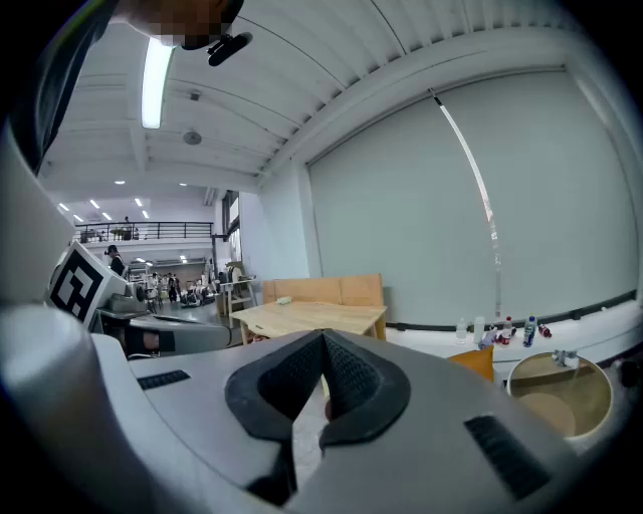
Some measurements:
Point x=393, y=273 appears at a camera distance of 1.32 m.
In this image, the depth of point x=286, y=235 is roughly 2.09 m.
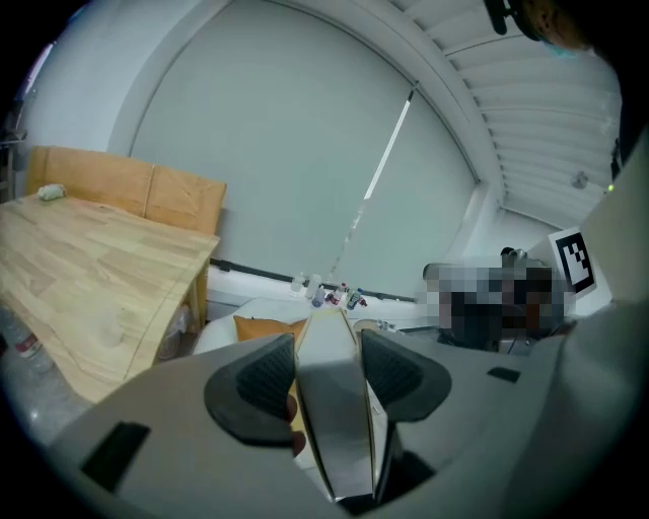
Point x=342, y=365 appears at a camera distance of 0.08 m.
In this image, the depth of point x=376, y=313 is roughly 1.48 m.
